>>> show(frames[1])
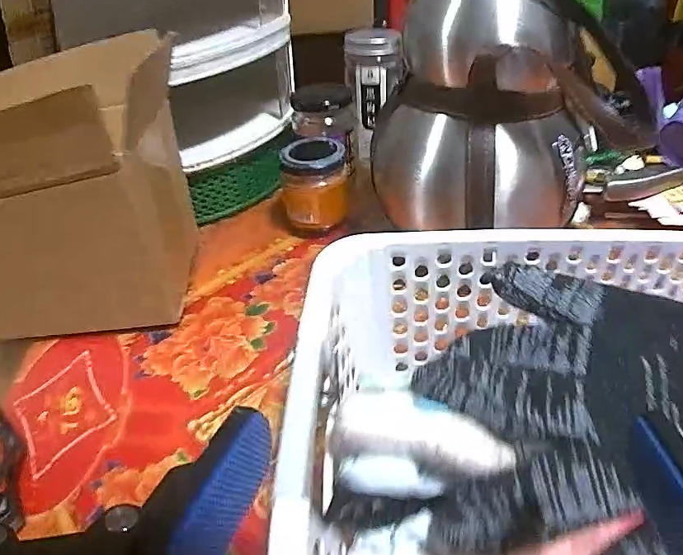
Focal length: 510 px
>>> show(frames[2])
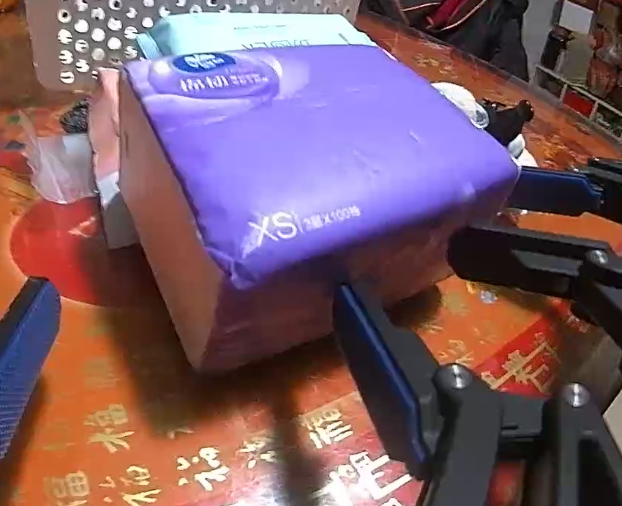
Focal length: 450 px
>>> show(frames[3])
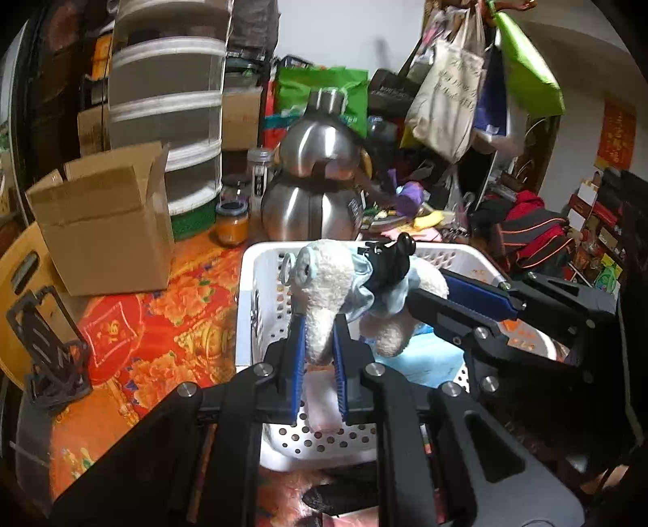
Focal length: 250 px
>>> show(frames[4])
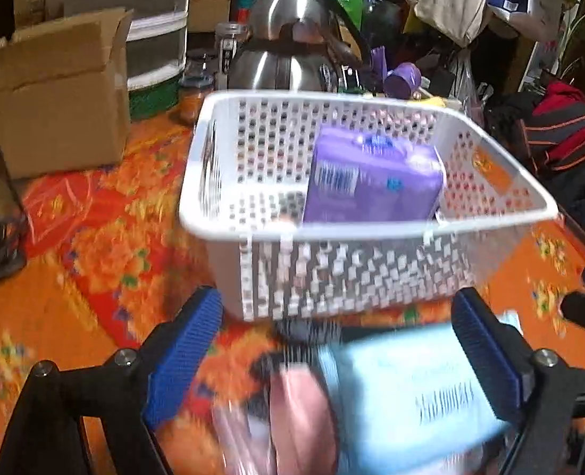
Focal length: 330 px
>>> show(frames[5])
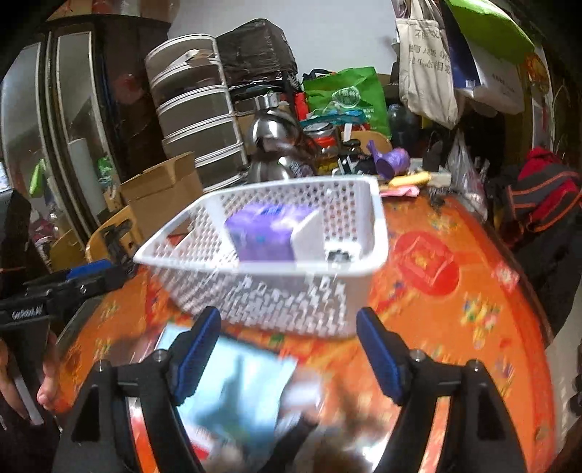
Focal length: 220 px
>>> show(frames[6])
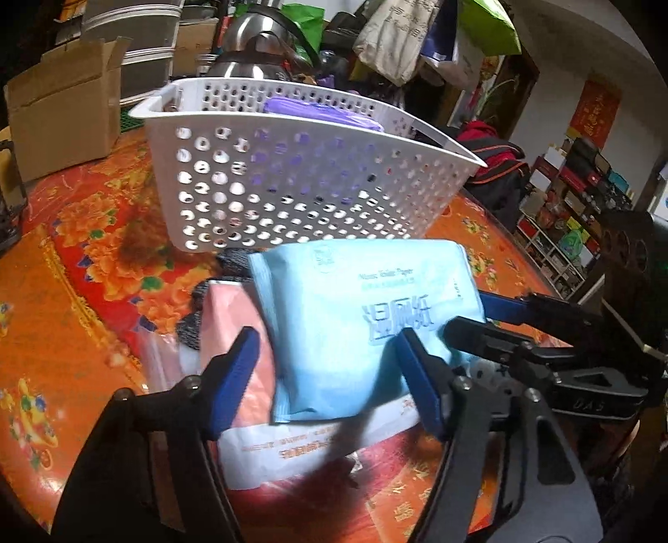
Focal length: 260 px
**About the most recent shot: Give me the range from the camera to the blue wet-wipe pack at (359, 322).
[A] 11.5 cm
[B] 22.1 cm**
A

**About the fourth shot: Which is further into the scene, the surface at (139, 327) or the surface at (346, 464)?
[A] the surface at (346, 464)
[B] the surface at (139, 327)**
B

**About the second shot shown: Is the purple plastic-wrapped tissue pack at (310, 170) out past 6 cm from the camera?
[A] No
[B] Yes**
B

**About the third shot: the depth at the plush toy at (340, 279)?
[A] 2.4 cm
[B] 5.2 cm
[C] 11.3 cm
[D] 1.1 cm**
C

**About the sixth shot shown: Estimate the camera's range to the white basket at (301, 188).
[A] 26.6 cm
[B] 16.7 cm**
B

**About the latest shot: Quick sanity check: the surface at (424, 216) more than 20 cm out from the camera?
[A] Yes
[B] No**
A

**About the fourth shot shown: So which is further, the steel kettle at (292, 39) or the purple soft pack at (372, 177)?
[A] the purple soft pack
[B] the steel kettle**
B

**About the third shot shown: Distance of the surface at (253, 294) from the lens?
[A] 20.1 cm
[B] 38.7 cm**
A

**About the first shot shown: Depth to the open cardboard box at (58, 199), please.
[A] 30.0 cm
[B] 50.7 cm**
A

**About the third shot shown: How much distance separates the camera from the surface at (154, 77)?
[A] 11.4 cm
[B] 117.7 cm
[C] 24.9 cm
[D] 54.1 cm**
C

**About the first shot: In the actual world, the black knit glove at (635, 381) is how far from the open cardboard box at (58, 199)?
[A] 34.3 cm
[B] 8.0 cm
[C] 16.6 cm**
A

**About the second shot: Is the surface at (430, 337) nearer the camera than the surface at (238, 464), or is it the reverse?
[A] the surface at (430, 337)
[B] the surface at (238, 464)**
B

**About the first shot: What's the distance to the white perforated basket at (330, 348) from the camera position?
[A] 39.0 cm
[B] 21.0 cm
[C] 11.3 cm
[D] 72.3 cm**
B

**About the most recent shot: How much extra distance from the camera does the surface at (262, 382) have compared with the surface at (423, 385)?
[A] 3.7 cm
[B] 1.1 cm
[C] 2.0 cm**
A

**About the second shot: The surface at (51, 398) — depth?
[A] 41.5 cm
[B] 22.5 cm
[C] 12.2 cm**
C

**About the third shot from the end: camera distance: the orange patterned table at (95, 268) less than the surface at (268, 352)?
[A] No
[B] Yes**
A

